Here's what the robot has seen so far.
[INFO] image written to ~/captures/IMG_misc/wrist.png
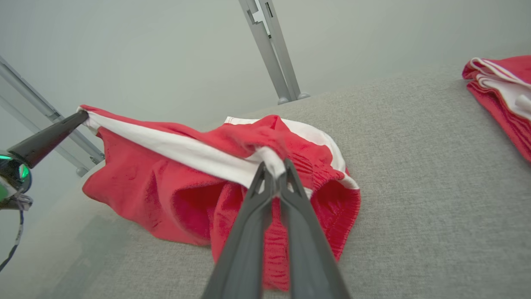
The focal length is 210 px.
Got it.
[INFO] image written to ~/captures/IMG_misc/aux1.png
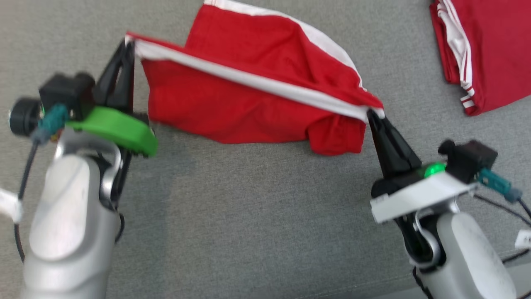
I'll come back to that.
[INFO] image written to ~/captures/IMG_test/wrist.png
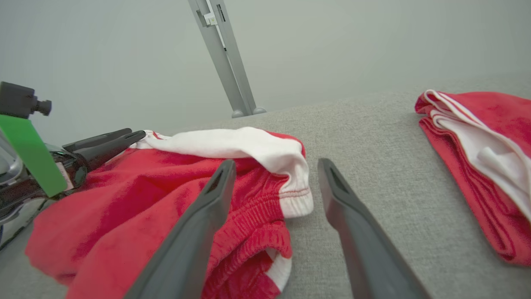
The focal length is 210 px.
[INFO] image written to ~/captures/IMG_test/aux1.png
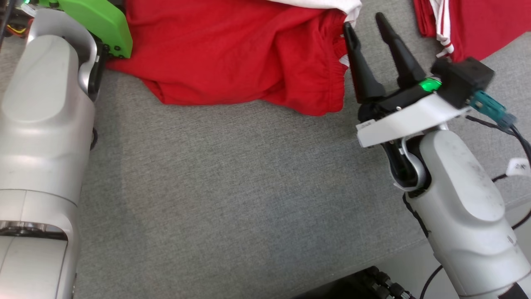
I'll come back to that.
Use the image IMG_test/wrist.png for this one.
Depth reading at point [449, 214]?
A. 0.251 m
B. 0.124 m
B
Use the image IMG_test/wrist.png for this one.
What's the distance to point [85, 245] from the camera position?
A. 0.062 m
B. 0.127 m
B
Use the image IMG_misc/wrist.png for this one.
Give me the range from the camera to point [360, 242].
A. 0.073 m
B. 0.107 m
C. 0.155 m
C
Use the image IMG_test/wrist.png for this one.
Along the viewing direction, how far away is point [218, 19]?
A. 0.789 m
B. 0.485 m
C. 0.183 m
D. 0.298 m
B
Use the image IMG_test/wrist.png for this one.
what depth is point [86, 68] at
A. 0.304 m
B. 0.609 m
B
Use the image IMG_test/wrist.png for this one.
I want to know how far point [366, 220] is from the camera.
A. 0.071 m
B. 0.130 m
A
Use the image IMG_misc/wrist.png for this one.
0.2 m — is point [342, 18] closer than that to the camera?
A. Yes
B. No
B
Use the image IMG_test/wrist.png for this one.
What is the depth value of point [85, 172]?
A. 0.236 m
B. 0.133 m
A
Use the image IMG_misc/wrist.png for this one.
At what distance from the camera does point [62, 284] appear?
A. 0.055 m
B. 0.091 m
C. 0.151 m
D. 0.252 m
D
